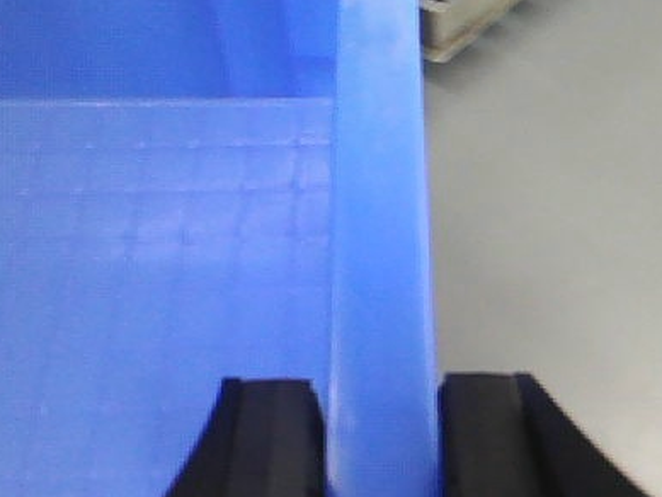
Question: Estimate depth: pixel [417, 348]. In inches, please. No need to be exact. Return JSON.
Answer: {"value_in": 4}

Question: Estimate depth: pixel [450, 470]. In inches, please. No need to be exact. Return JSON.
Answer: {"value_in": 4}

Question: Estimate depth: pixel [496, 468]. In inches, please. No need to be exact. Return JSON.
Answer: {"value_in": 4}

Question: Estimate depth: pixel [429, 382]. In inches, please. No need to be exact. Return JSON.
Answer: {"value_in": 4}

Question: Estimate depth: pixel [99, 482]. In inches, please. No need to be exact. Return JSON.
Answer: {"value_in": 11}

